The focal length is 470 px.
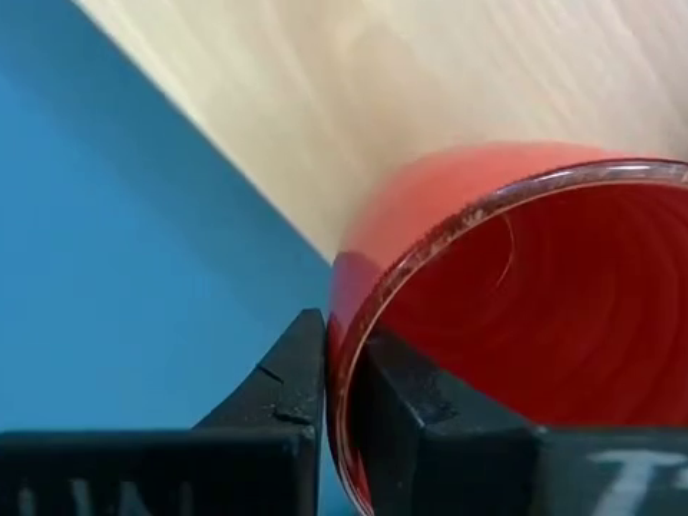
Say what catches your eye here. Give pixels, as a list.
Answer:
- red mug (561, 316)

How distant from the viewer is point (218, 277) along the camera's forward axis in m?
0.230

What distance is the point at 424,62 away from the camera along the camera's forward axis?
0.533 ft

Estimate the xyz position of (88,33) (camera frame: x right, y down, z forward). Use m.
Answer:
(-0.111, -0.097, 0.191)

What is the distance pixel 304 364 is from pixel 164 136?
0.168 m

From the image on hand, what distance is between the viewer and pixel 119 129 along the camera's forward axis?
8.06 inches

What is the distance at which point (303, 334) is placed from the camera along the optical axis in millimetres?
90

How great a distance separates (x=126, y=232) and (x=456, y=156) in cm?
15.6

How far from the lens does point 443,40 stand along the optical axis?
16.1cm

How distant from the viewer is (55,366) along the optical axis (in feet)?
0.785

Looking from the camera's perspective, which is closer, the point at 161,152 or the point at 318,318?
the point at 318,318

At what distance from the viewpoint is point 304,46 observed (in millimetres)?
158

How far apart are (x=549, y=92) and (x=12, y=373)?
29.0 cm

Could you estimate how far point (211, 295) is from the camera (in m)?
0.233

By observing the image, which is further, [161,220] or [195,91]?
[161,220]

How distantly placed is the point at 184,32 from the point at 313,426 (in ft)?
0.474

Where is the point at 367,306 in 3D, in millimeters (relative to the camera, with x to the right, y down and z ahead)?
(4, 8, 81)

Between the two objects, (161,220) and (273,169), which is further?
(161,220)
